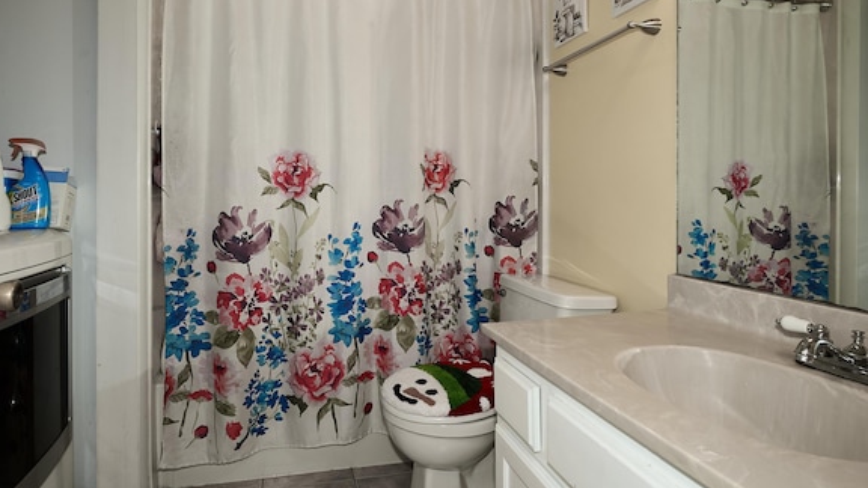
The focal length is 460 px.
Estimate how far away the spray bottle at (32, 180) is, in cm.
142.7
